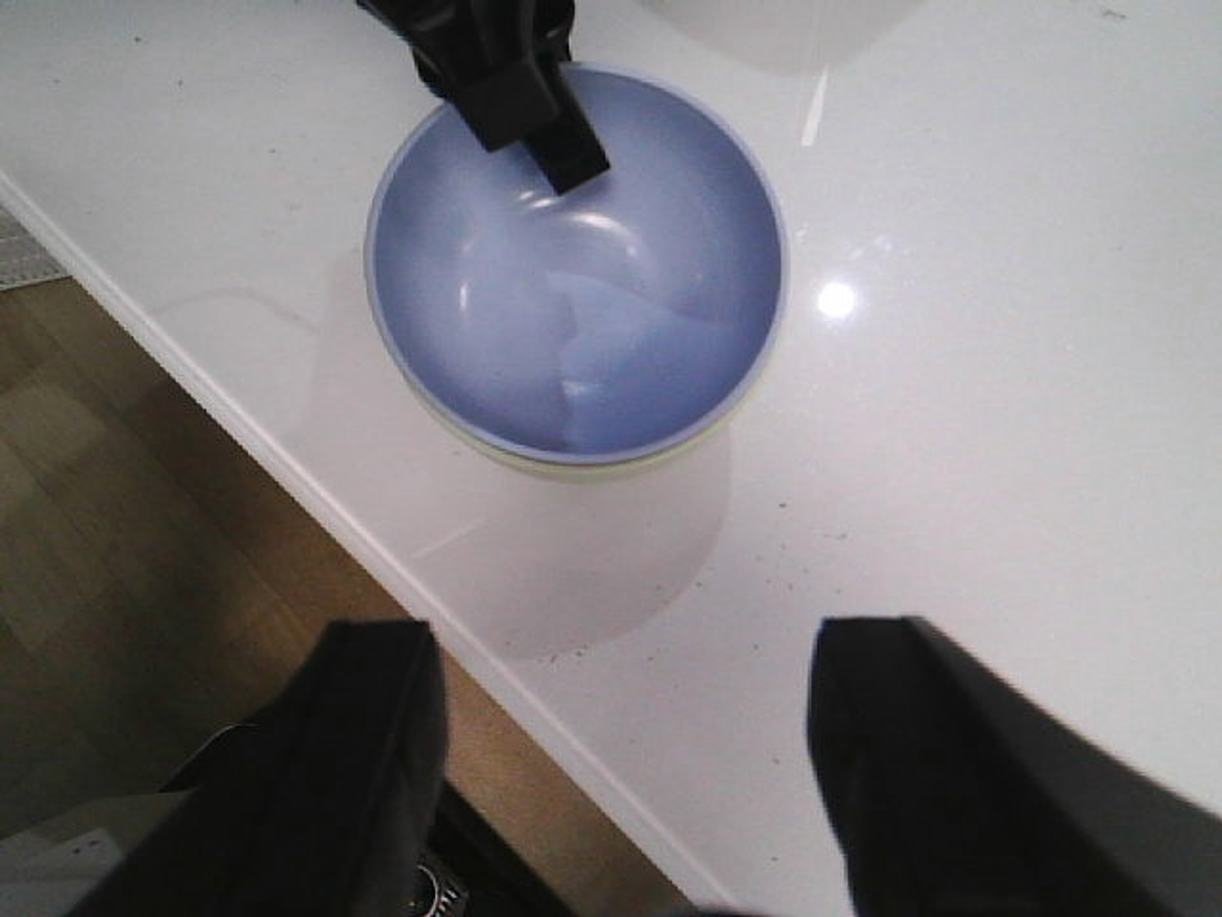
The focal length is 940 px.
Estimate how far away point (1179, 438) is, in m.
0.353
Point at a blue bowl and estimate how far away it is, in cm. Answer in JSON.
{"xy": [587, 325], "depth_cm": 35.8}
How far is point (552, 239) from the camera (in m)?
0.358
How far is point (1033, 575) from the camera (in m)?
0.334
